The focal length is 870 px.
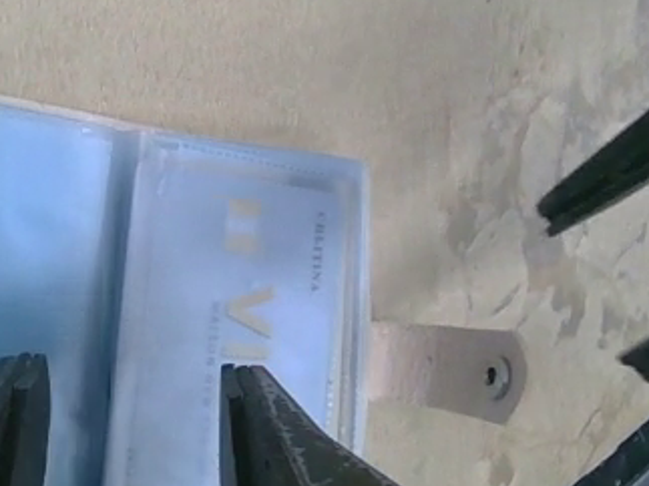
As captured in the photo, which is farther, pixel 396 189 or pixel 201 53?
pixel 396 189

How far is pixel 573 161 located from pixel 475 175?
59 mm

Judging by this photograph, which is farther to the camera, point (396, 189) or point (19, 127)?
point (396, 189)

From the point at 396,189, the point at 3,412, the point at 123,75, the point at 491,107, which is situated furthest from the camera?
the point at 491,107

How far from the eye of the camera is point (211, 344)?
18.3 centimetres

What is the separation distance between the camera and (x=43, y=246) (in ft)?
0.531

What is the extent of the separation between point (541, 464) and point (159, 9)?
20.3 cm

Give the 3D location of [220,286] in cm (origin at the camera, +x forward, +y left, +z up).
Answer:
(18.5, 2.3, -0.9)

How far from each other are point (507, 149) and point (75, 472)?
0.593 ft

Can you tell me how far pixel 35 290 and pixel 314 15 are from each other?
0.355 feet

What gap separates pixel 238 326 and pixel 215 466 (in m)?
0.030

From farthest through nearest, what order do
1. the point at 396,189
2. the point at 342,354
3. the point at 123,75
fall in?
the point at 396,189
the point at 342,354
the point at 123,75

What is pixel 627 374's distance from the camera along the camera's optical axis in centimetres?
35.1

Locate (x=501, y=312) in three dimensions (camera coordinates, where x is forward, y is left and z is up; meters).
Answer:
(0.289, -0.054, -0.022)

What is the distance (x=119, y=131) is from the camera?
0.177 meters

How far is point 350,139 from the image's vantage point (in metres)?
0.237

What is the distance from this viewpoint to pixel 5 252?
157 millimetres

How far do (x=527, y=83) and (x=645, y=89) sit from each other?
0.084 m

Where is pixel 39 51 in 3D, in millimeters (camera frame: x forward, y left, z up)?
(169, 58, 39)

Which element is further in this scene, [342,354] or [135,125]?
[342,354]

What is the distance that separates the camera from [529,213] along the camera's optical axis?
11.85 inches

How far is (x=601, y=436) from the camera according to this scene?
0.338 metres

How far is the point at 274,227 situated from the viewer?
194mm
